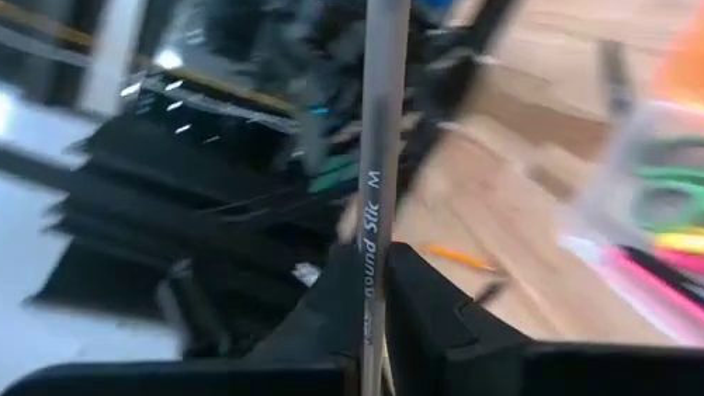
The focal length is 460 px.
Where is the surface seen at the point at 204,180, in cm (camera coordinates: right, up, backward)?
(-95.2, 11.3, -287.8)

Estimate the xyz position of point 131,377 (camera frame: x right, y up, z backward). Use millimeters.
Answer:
(-17, -14, -34)

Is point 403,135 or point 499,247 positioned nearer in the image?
point 499,247

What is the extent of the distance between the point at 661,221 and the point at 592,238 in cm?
5.7

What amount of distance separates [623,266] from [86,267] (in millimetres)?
3263

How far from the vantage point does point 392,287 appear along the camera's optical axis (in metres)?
0.08

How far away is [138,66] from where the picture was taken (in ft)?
11.30

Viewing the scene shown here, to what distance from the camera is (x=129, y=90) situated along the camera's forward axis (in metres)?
3.48

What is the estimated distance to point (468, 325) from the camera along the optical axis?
66mm

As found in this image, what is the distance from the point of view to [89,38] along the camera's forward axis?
332.1 cm

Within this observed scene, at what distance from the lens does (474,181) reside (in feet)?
1.95

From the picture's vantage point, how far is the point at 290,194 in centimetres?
76.7

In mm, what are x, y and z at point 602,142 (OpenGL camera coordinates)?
(231, 52, -433)

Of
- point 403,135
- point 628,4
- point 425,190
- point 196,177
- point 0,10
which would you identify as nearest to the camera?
point 628,4

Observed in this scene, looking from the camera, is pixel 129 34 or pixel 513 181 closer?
pixel 513 181

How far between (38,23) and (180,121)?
4.069 feet

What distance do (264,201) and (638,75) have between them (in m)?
0.54

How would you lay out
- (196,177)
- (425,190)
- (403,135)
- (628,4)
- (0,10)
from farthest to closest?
(0,10), (196,177), (403,135), (425,190), (628,4)

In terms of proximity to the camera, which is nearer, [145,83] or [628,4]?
[628,4]

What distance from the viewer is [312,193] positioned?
0.75 metres

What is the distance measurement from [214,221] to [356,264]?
2.181ft

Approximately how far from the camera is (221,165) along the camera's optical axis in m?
3.26

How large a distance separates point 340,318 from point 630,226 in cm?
37.5
